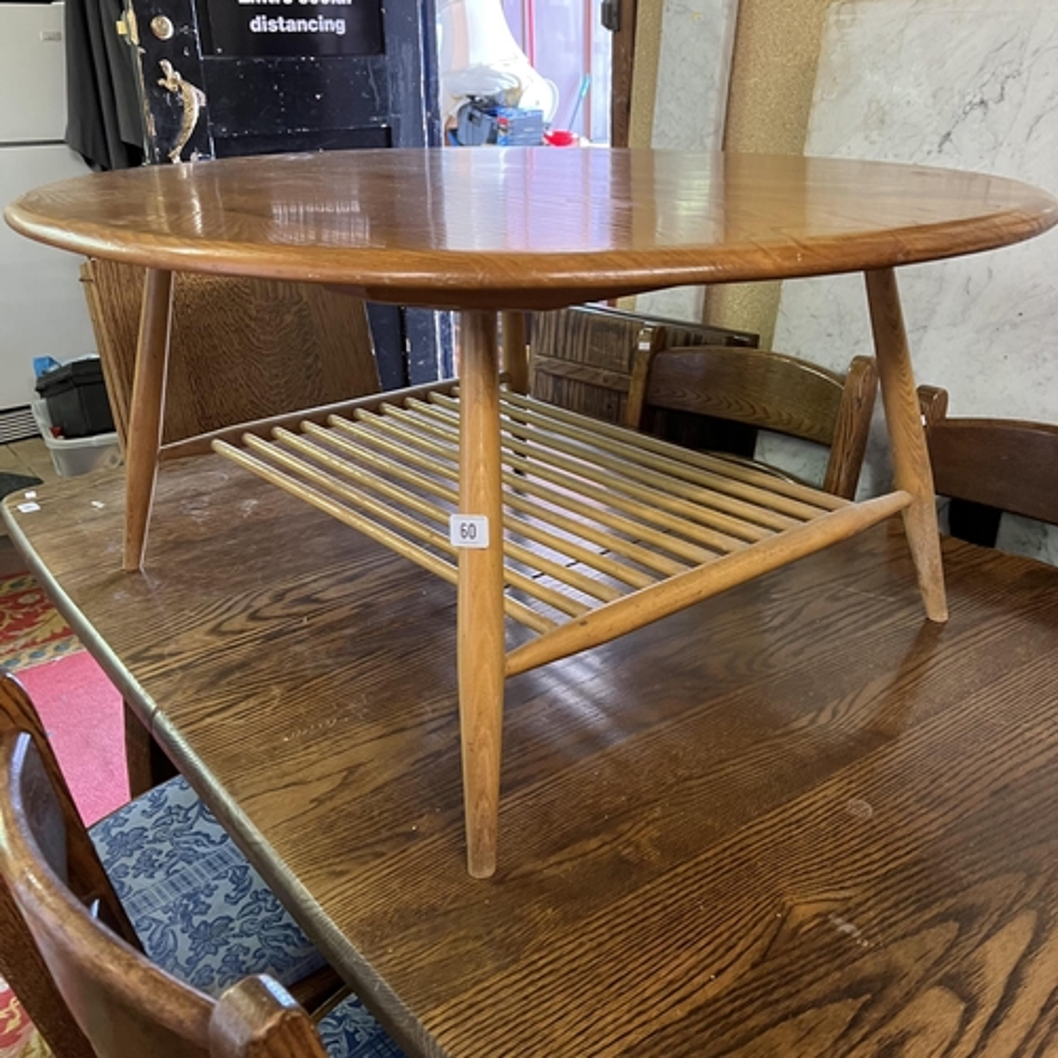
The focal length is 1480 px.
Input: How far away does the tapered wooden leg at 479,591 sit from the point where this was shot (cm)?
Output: 116.0 cm
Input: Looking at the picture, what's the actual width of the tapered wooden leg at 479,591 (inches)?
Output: 1.2 in
